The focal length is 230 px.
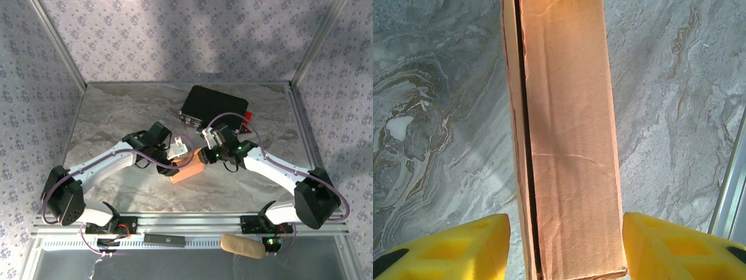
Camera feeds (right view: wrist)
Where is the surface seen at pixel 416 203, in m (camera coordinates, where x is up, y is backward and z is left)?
(-0.052, -0.187, 0.121)

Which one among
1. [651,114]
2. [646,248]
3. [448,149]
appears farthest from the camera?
[651,114]

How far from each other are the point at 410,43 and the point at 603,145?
0.628 ft

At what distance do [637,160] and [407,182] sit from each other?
19.9 centimetres

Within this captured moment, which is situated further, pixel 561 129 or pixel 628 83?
pixel 628 83

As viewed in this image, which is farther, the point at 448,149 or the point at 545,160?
the point at 448,149

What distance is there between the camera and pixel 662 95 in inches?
8.42

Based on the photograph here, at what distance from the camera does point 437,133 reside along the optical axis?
192 mm

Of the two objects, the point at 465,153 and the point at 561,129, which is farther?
the point at 465,153

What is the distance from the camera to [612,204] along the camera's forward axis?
105 mm

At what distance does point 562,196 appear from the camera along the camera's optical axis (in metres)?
0.101

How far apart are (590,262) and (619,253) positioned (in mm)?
14

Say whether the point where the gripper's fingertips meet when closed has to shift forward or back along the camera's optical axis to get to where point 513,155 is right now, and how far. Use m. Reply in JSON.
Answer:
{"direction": "forward", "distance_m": 0.105}

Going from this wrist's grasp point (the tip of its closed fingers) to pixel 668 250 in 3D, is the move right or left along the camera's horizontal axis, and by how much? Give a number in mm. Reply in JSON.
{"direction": "right", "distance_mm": 27}

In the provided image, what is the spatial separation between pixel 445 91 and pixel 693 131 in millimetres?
228

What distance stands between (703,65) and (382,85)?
0.290 m

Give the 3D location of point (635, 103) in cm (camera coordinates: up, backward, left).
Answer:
(3.3, -21.1, -6.8)

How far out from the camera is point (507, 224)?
0.090 meters

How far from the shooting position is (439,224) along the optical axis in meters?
0.189

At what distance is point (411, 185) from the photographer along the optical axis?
0.188 m

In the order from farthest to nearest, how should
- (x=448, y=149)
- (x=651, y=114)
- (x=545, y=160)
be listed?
(x=651, y=114) → (x=448, y=149) → (x=545, y=160)

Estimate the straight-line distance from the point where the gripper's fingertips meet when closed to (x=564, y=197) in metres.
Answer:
0.012

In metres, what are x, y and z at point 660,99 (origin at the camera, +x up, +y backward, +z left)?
(0.038, -0.214, -0.092)

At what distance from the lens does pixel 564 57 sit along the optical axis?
0.103 meters

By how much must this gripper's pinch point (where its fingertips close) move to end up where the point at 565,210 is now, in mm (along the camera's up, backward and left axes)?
(4, -8, 0)

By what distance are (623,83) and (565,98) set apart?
0.126m

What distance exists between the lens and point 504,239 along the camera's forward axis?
0.087 metres
